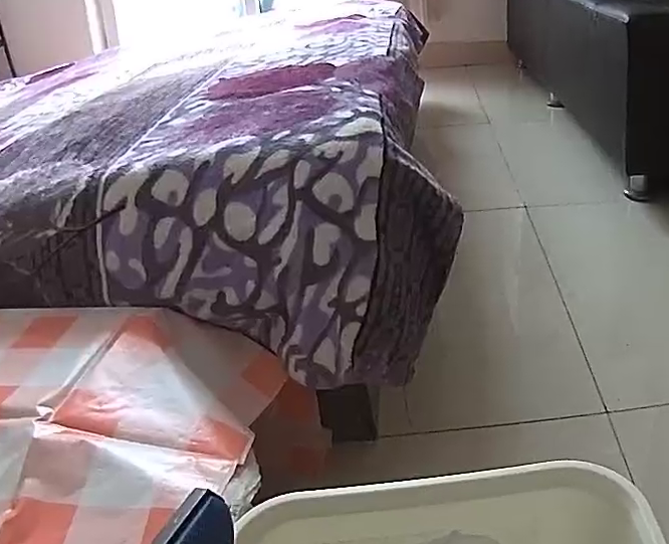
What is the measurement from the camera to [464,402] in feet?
2.417

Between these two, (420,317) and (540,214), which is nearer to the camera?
(420,317)

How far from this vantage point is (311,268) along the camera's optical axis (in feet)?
1.731

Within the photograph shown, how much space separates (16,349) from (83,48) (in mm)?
2461

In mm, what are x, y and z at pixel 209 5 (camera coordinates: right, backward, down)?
(-599, -2526, -1156)

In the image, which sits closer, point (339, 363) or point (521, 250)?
point (339, 363)

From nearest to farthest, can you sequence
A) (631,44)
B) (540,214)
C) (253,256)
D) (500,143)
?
1. (253,256)
2. (631,44)
3. (540,214)
4. (500,143)

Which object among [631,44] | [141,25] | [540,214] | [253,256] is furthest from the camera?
[141,25]

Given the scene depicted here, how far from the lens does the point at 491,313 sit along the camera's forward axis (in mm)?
890

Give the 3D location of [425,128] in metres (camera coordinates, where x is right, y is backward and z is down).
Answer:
(0.246, -1.715, -0.408)

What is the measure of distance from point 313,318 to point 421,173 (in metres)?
0.176

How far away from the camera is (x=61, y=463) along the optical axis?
0.372m

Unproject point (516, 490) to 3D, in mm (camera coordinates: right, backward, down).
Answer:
(95, -308, 117)

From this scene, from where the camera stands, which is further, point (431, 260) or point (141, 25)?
point (141, 25)

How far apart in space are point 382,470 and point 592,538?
37.9 cm

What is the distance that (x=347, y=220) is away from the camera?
545mm

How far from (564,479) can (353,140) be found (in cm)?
37.4

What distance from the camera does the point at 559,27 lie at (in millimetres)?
1429

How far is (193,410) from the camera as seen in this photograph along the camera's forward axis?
43.5 cm

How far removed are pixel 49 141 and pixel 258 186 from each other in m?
0.414

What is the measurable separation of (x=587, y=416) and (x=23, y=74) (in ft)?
9.390

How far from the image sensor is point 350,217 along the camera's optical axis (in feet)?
1.793

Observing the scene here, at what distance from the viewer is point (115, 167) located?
0.618m
